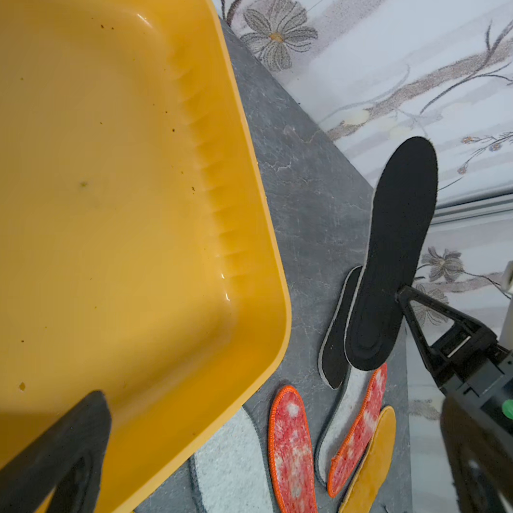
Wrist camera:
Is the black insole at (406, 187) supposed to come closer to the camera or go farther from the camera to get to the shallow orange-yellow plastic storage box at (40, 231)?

Closer.

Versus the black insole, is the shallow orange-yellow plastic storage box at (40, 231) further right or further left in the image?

Left.

